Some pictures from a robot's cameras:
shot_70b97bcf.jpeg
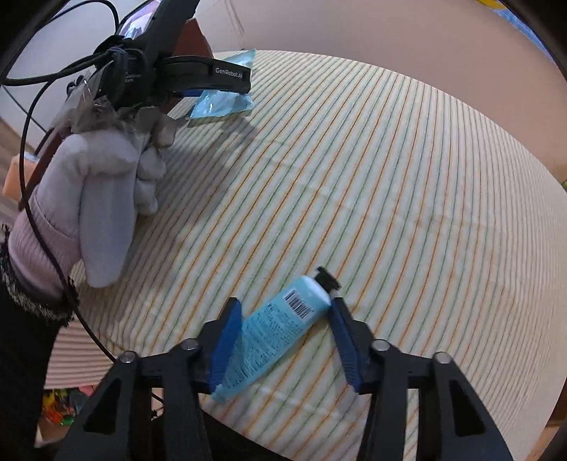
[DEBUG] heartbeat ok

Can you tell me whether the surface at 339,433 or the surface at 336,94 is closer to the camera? The surface at 339,433
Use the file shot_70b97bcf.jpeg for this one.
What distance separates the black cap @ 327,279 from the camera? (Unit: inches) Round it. 5 inches
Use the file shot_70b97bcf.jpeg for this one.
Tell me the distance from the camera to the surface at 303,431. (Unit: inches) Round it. 4 inches
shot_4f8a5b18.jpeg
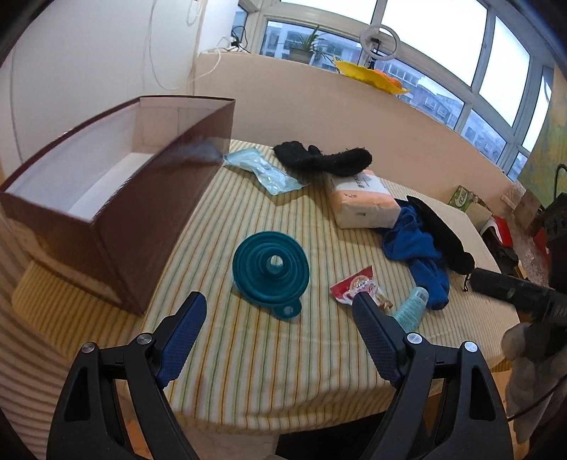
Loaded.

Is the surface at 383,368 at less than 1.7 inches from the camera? Nope
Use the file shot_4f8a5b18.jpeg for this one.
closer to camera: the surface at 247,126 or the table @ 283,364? The table @ 283,364
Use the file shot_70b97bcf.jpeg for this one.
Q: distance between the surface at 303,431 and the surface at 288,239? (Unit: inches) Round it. 5 inches
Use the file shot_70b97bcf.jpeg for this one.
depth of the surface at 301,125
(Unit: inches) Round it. 6 inches
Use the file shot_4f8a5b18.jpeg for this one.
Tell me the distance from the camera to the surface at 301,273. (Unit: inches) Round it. 7 inches
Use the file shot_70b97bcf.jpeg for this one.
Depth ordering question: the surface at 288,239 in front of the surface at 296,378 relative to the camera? Nope
